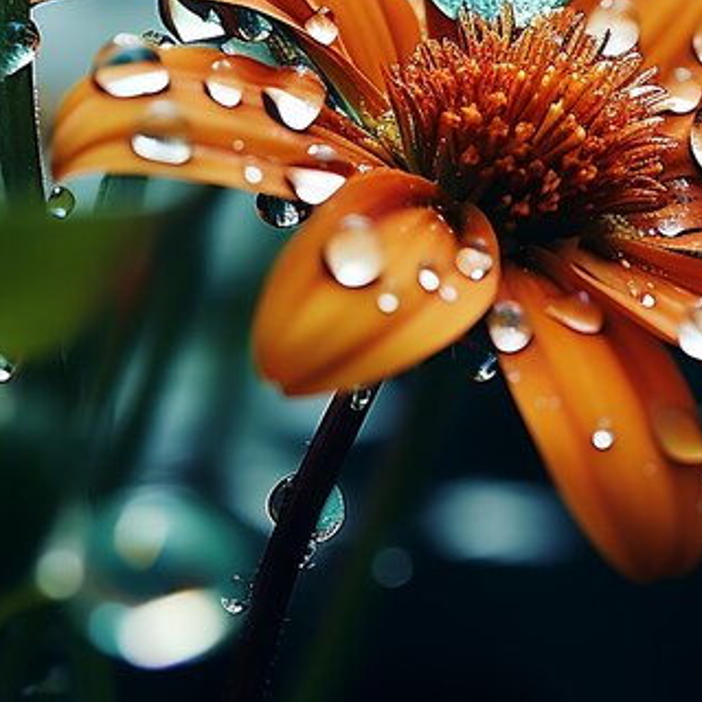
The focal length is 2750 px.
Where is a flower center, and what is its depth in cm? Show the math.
Location: (531, 123)
Endpoints: (391, 80), (661, 163)
Apparent size = sqrt((661 - 391)^2 + (163 - 80)^2) = 282 px
Actual size: about 1.7 cm
Distance = focal length * actual size / apparent size = 2750 * 1.7 / 282 = 16.6 cm
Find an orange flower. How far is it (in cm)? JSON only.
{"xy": [545, 165], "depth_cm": 16.9}
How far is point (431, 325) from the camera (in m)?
0.139
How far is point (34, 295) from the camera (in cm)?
11.6
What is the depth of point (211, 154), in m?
0.143
